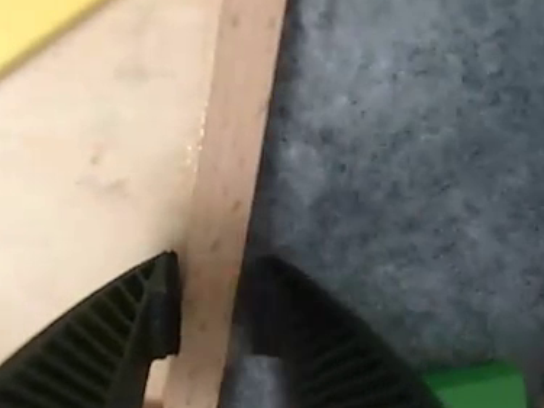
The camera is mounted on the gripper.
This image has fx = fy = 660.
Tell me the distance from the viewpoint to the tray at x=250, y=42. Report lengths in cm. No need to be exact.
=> 11cm or so.
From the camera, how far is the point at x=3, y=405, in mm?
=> Maybe 84mm.
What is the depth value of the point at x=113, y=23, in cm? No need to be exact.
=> Close to 11cm.
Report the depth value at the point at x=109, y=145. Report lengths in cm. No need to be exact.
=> I'd say 12cm.
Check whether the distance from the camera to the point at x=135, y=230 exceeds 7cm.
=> yes
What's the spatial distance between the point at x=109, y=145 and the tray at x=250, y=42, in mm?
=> Approximately 31mm.
